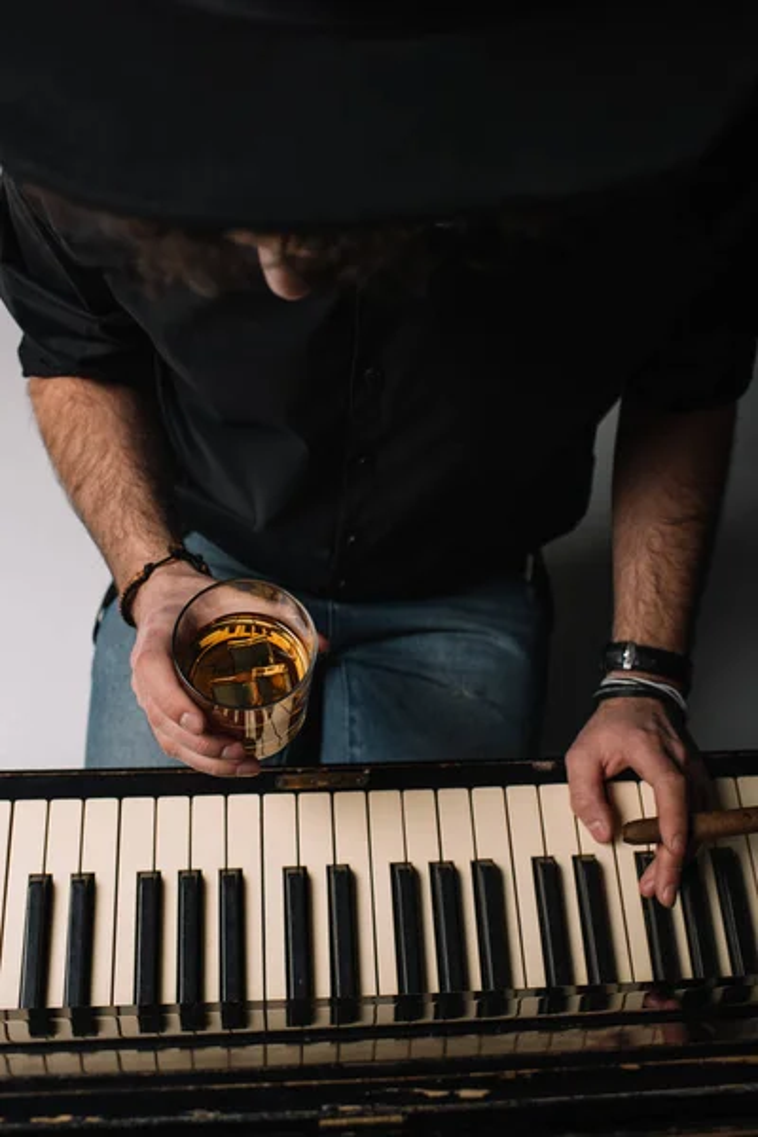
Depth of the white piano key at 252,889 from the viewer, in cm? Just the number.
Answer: 105.7
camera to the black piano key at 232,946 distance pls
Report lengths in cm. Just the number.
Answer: 104.0
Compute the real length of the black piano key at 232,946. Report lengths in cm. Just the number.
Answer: 10.1
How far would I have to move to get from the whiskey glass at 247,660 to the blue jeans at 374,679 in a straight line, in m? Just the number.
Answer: 0.297
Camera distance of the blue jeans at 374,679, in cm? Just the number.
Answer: 131.6
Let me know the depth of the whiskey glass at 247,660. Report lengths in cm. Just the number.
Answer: 103.1
